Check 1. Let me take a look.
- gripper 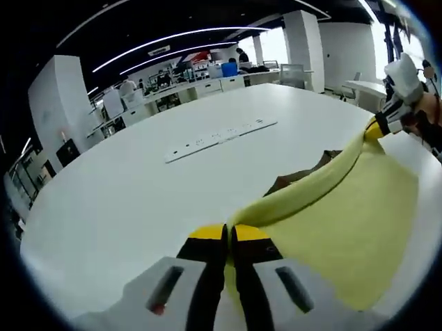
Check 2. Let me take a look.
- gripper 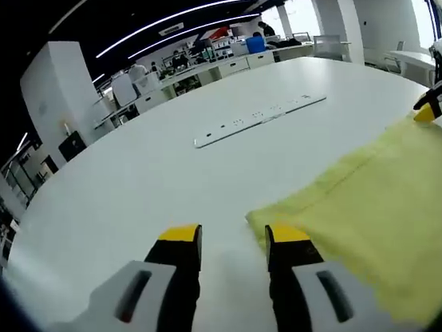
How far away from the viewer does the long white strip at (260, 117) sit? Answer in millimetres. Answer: 309 millimeters
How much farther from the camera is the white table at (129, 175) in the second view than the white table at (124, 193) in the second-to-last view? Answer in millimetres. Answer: 62 millimeters
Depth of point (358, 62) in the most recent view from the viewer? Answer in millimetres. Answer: 2408 millimeters
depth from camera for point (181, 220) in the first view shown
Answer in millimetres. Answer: 184 millimeters
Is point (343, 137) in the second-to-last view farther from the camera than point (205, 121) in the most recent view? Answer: no
